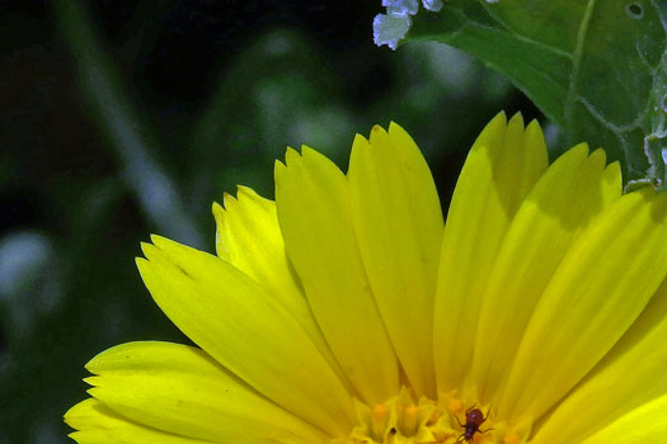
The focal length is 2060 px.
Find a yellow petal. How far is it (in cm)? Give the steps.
Location: (479, 235)
Edge pixels: (440, 393), (516, 113)
Size in pixels = √((516 - 440)² + (393 - 113)²) = 290 px
True size ≈ 1.4 cm
Depth = focal length × true size / size in pixels = 2060 × 1.4 / 290 = 9.9 cm
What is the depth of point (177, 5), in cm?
15.0
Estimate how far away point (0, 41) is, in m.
0.149
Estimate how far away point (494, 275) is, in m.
0.103
